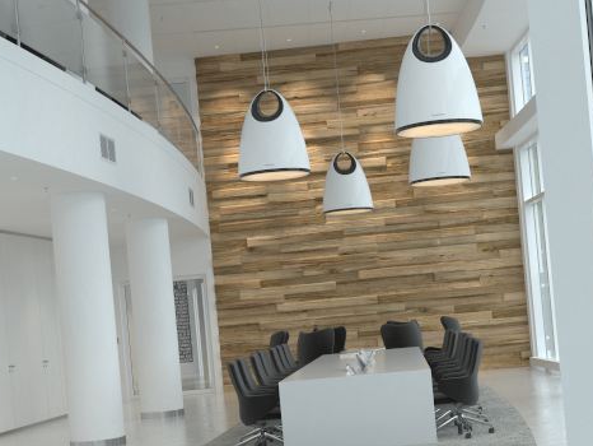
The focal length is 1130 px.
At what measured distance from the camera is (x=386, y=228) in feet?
73.2

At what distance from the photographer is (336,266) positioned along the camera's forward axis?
880 inches

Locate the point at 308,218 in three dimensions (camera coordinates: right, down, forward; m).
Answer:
(0.25, -0.08, 22.48)

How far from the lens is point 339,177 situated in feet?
63.2

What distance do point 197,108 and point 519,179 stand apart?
6.56 m

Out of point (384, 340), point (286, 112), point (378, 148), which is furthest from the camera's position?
point (378, 148)

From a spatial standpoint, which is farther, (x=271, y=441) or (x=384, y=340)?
(x=384, y=340)

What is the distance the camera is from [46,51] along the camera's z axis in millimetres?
12008

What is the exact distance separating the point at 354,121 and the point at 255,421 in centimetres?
1209

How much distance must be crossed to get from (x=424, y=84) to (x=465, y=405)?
3.21 metres

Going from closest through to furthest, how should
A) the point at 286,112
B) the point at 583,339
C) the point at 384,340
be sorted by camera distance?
the point at 583,339 → the point at 286,112 → the point at 384,340

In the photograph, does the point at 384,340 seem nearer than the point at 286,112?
No

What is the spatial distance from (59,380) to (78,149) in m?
7.87

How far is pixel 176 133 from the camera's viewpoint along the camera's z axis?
18610 mm

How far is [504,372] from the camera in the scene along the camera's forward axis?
67.4ft

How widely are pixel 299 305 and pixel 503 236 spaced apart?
4.24 metres

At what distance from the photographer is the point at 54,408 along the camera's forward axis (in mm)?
18983

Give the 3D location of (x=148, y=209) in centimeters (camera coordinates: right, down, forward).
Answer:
(-213, -18, 1653)

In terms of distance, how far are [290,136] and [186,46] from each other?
9.05 meters

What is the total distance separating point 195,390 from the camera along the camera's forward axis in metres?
22.7

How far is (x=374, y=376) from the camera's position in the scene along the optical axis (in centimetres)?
1095

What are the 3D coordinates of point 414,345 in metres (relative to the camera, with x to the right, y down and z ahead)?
(1.89, 1.97, 17.90)

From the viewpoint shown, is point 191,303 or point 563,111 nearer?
point 563,111
